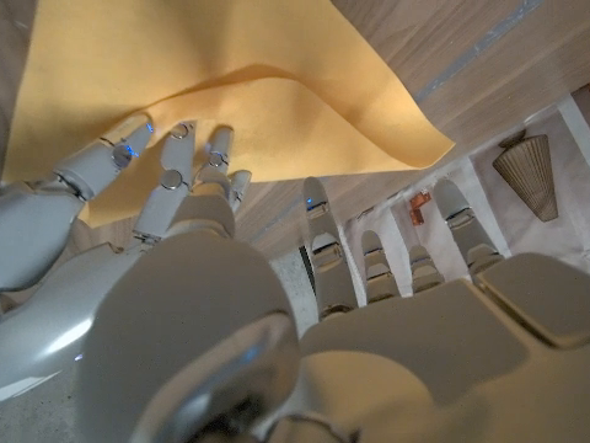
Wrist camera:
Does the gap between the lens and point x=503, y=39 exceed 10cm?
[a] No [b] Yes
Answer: [b]
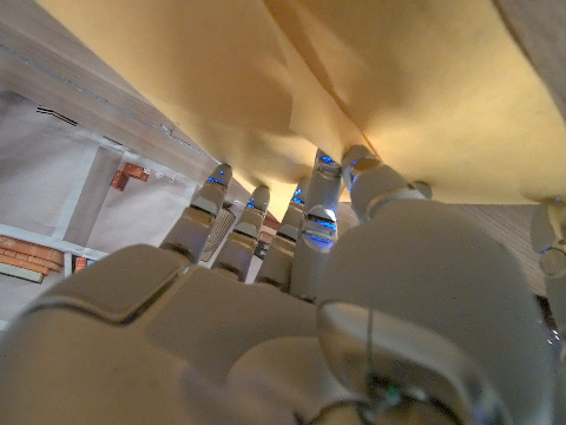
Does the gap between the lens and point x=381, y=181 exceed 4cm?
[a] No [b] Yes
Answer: [b]
